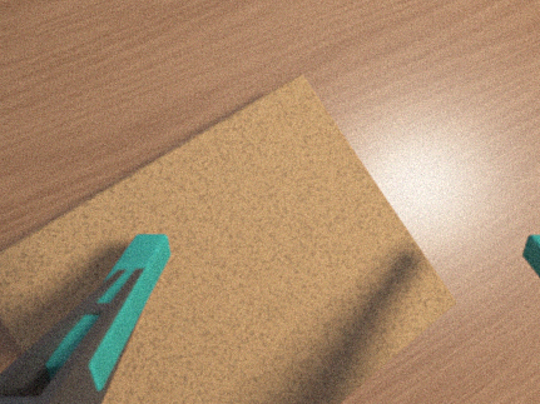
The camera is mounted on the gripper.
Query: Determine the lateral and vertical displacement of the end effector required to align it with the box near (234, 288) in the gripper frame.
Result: The move is 3.3 cm to the left and 2.4 cm down.
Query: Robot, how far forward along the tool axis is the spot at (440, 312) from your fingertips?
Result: Around 1.5 cm forward.
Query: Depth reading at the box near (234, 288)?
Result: Roughly 12.0 cm from the viewpoint.
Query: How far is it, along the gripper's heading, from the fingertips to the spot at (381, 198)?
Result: About 3.4 cm.
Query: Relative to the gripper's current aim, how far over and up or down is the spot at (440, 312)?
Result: Go 3.5 cm to the right and 4.0 cm down.
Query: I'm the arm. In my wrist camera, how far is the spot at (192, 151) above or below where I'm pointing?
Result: Moving 1.3 cm up aligns it.
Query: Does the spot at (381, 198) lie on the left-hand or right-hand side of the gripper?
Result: Right, no doubt.
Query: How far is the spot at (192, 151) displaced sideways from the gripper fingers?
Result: I'd say 4.8 cm to the left.
